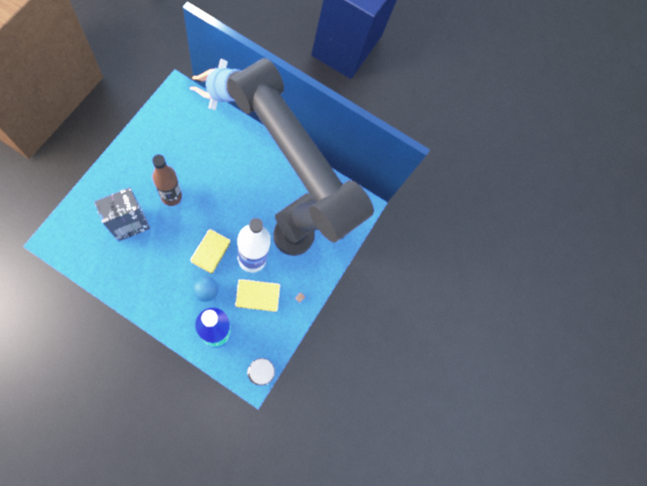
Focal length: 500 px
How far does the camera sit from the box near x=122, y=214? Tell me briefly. About 114.0 cm from the camera.
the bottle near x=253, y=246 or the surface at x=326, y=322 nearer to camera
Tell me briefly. It's the bottle near x=253, y=246.
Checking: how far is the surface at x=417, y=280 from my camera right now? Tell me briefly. It's about 236.4 cm away.
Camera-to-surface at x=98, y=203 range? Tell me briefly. The camera is 113.8 cm from the surface at x=98, y=203.
